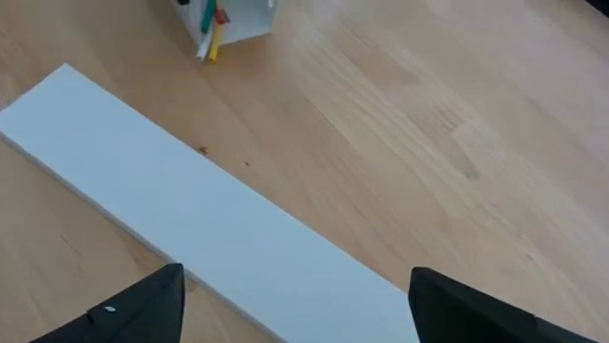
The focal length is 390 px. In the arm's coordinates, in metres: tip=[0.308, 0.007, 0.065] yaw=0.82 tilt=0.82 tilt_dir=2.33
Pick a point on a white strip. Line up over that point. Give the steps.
White strip: pixel (324, 304)
Going straight down, the gripper lands at: (271, 329)
Offset right in the picture ≈ 0.024 m
Offset up in the picture ≈ 0.012 m
Picture right, in the arm's axes = (cos(yaw), sin(yaw)) = (cos(0.82), sin(0.82)) = (0.682, 0.731)
Picture up, in the arm's axes = (-sin(yaw), cos(yaw)) = (-0.731, 0.682)
Move = offset right · picture right + offset up · picture up = 0.024 · (0.682, 0.731) + 0.012 · (-0.731, 0.682) = (0.008, 0.026) m
Goal = tip + move = (0.308, 0.007) + (0.008, 0.026) = (0.316, 0.033) m
Distance to move = √(0.008² + 0.026²) = 0.027 m
Lined up before moving (within 0.02 m)? 0.027 ≥ 0.02, so no
